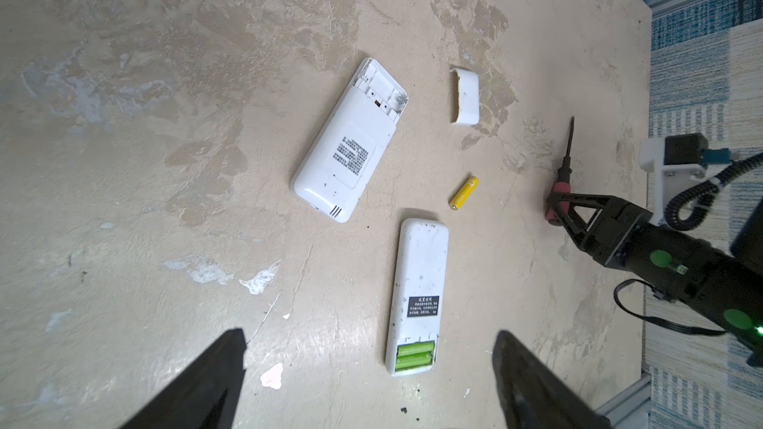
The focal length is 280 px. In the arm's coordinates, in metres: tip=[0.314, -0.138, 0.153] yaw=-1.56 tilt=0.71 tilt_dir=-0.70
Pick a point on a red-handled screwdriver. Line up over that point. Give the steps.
Red-handled screwdriver: at (560, 187)
Where the gripper would land: (272, 265)
Gap right in the image ≈ 0.375 m
Gap up in the image ≈ 0.062 m
Image right, in the arm's axes = (cos(yaw), sin(yaw)) = (cos(-1.56), sin(-1.56)) = (0.011, -1.000)
Image up, in the arm's axes = (-sin(yaw), cos(yaw)) = (1.000, 0.011)
Move = gap right × image right + gap up × image up = 0.375 × (0.011, -1.000) + 0.062 × (1.000, 0.011) = (0.066, -0.374) m
Target = tip + move = (0.314, -0.138) + (0.066, -0.374) = (0.380, -0.512) m
Length of the move = √(0.066² + (-0.374)²) = 0.380 m
Lined up before the move (within 0.02 m)? 0.380 ≥ 0.02, so no
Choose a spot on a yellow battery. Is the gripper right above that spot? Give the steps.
Yellow battery: at (467, 189)
Where the gripper would land: (272, 265)
Gap right in the image ≈ 0.198 m
Gap up in the image ≈ 0.057 m
Image right, in the arm's axes = (cos(yaw), sin(yaw)) = (cos(-1.56), sin(-1.56)) = (0.011, -1.000)
Image up, in the arm's axes = (-sin(yaw), cos(yaw)) = (1.000, 0.011)
Move = gap right × image right + gap up × image up = 0.198 × (0.011, -1.000) + 0.057 × (1.000, 0.011) = (0.059, -0.197) m
Target = tip + move = (0.314, -0.138) + (0.059, -0.197) = (0.373, -0.335) m
Length of the move = √(0.059² + (-0.197)²) = 0.206 m
Lined up (within 0.02 m)? 0.206 ≥ 0.02, so no
